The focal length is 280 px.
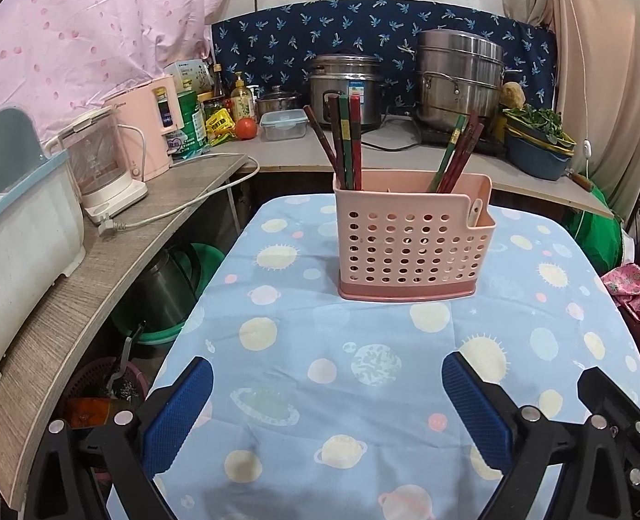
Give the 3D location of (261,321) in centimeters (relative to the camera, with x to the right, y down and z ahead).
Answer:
(-7.1, 7.3, 32.9)

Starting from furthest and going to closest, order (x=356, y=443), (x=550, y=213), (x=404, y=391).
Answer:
(x=550, y=213) > (x=404, y=391) > (x=356, y=443)

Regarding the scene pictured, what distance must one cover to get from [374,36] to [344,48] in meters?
0.128

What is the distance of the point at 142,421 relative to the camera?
6.1 cm

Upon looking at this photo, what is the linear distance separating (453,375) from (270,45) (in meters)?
1.270

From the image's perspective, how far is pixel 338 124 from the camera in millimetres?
205

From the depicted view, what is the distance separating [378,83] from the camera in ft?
2.522

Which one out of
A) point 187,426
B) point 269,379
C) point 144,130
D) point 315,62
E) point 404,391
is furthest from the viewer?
point 315,62

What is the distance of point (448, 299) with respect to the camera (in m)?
0.335

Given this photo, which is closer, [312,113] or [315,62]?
[312,113]

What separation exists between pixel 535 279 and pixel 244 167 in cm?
65.0

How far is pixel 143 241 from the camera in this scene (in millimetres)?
370

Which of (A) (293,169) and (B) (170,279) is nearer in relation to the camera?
(B) (170,279)

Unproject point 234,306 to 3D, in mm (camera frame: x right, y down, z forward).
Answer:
(-111, 59, 350)

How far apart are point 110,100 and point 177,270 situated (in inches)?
17.75

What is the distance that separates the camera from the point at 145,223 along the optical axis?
1.353 ft

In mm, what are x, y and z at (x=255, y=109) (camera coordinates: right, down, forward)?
(-253, -591, 972)

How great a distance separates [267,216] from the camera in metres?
0.531

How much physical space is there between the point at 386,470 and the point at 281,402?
0.394 ft

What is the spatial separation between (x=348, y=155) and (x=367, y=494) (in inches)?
11.36

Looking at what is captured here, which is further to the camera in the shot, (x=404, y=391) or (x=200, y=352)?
(x=200, y=352)

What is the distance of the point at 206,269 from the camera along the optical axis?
2.378 ft

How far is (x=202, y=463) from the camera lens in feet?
0.640
